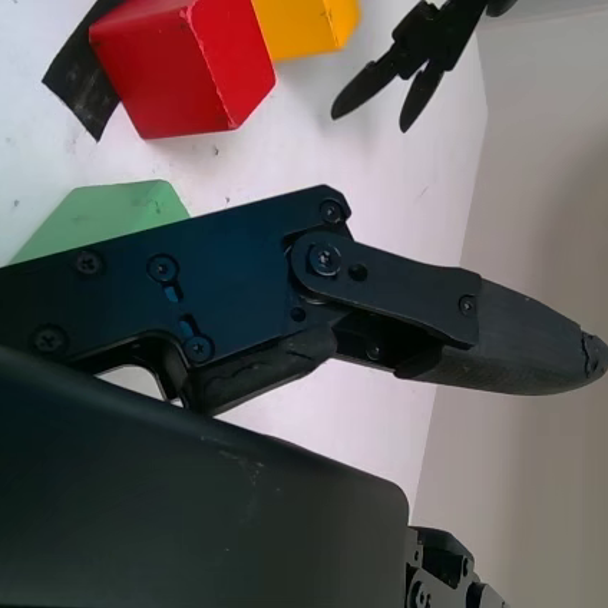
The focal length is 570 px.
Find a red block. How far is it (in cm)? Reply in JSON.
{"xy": [188, 65], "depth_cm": 21.0}
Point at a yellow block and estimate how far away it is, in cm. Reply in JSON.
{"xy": [300, 27], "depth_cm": 31.9}
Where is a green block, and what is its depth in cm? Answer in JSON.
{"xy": [96, 214], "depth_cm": 19.9}
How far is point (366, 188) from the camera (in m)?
0.522
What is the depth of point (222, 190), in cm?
31.0
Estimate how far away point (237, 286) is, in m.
0.085
